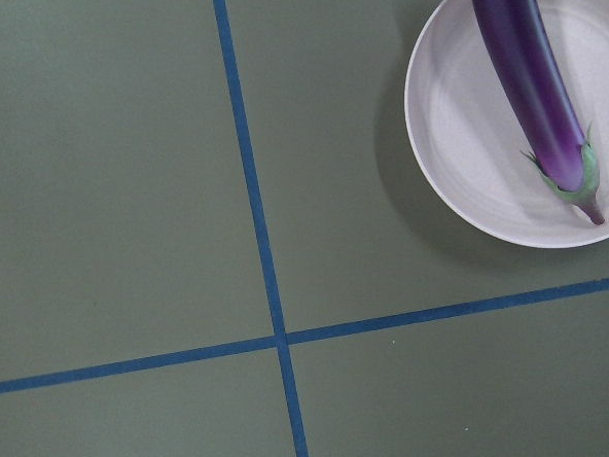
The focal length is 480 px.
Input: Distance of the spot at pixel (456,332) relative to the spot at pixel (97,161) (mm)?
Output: Approximately 339 mm
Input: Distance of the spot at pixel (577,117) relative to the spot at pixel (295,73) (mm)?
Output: Approximately 236 mm
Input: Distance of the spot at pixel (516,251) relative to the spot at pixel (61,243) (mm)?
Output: Approximately 388 mm
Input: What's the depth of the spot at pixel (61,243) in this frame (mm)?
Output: Approximately 415 mm
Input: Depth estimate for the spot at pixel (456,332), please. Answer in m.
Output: Approximately 0.400 m
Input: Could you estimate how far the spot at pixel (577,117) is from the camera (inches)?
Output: Approximately 15.4 in
